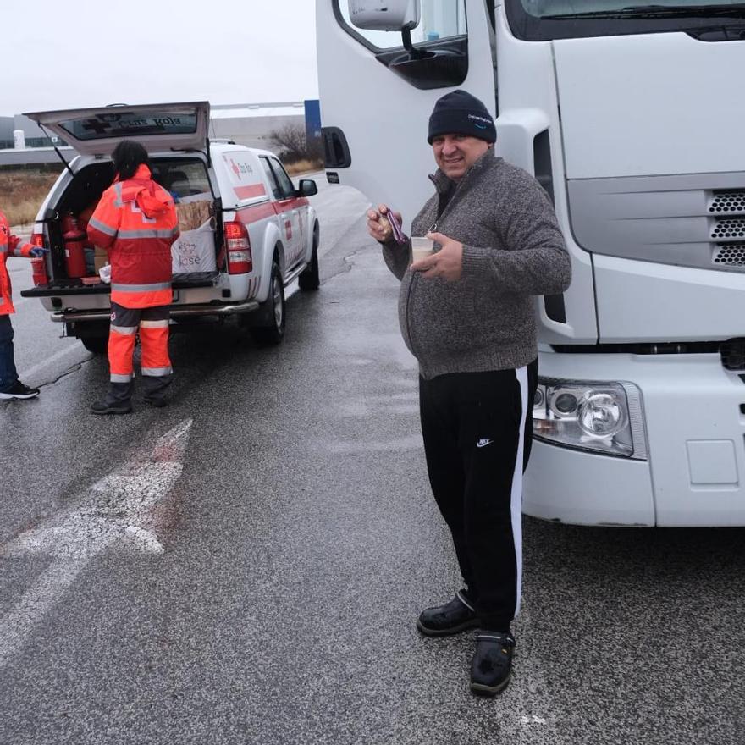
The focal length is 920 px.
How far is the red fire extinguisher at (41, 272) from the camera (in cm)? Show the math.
Edges: (38, 257), (40, 286)
Physical size ≈ 24.3 cm
Apparent size = √((40 − 38)² + (286 − 257)²) = 29 px
Distance = focal length × physical size / apparent size = 920 × 24.3 / 29 = 770.9 cm
